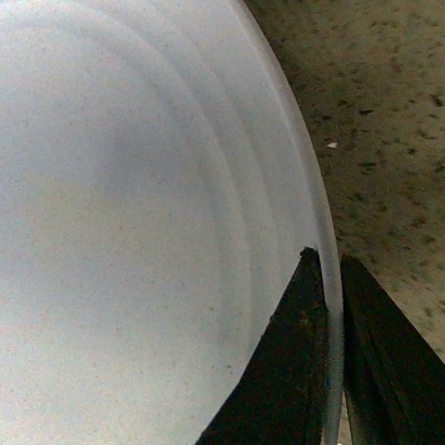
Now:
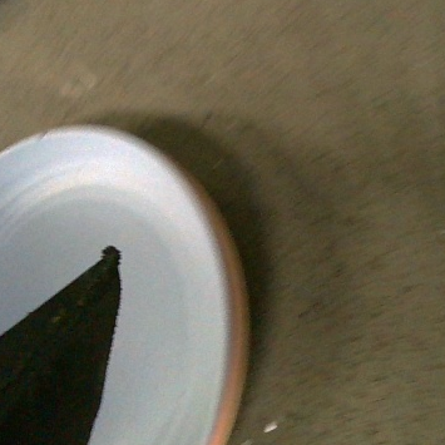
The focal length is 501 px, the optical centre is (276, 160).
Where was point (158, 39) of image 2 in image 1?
out of view
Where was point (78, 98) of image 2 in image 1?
out of view
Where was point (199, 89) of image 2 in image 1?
out of view
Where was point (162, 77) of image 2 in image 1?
out of view
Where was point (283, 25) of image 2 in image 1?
out of view
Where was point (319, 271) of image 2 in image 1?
out of view
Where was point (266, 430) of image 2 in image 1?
out of view
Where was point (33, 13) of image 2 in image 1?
out of view
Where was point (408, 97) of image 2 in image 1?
out of view
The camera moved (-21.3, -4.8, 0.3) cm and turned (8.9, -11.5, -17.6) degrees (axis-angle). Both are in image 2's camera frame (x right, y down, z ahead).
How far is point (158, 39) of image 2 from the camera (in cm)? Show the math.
In image 1: out of view, so can't triangulate
Depth ≈ 35.3 cm
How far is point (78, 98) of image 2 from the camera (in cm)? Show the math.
In image 1: out of view, so can't triangulate
Depth ≈ 36.1 cm
